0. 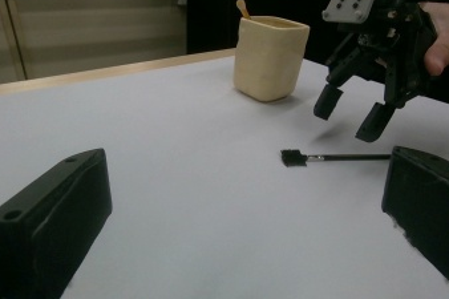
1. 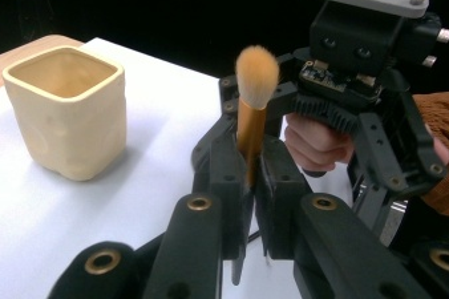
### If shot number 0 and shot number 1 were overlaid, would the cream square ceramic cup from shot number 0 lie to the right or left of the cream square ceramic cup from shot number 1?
Right

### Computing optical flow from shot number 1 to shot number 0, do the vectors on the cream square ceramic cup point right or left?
Right

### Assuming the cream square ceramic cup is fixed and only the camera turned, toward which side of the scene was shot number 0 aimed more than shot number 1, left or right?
Left

